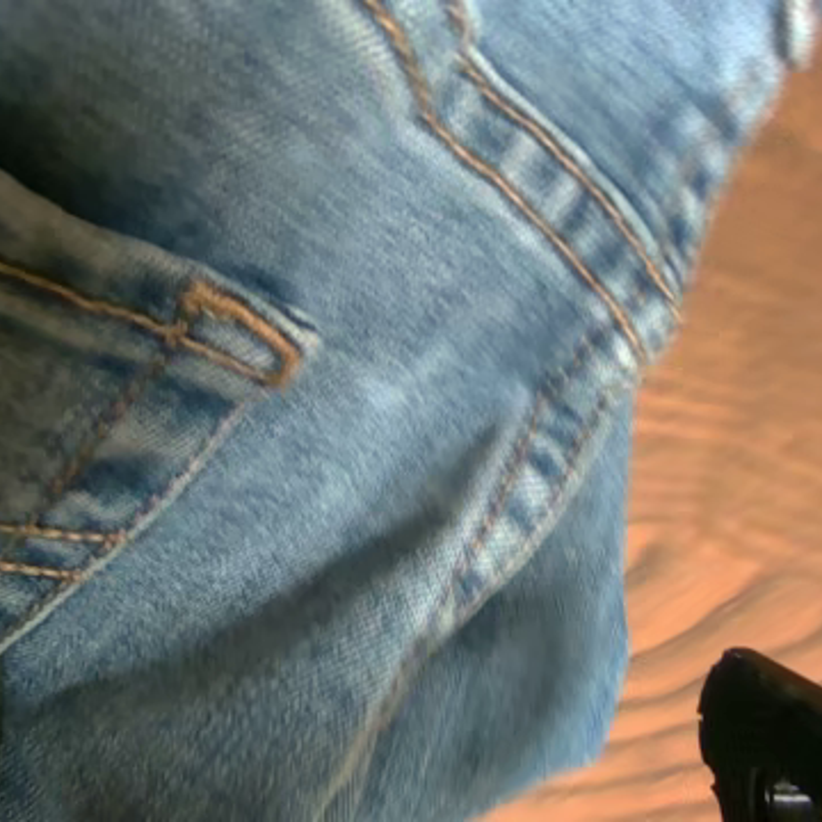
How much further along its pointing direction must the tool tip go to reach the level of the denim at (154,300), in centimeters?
about 3.8 cm
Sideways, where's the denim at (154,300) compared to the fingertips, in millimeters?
30 mm left
